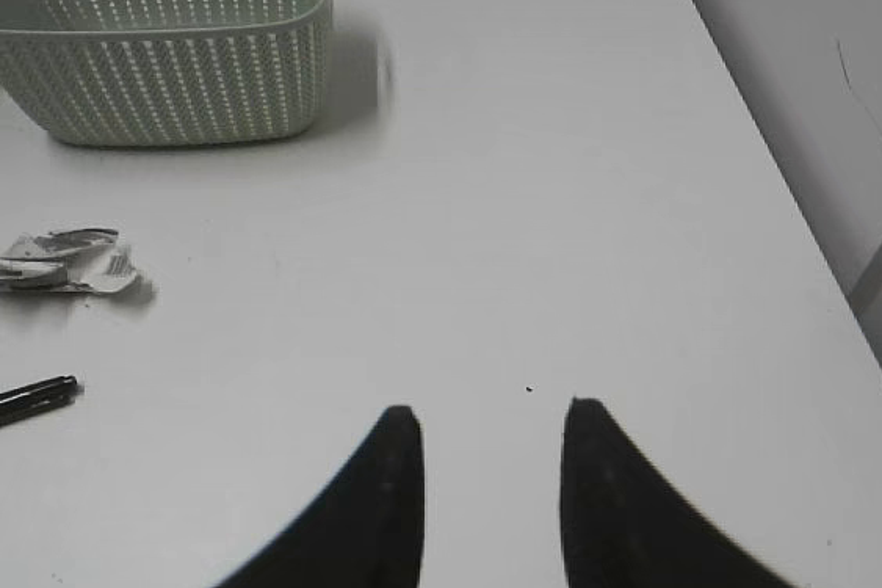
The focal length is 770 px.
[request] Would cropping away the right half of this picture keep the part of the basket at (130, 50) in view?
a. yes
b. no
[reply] a.
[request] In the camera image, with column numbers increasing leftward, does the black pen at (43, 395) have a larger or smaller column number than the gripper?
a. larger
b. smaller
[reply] a.
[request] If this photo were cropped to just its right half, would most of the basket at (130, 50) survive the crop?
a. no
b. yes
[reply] a.
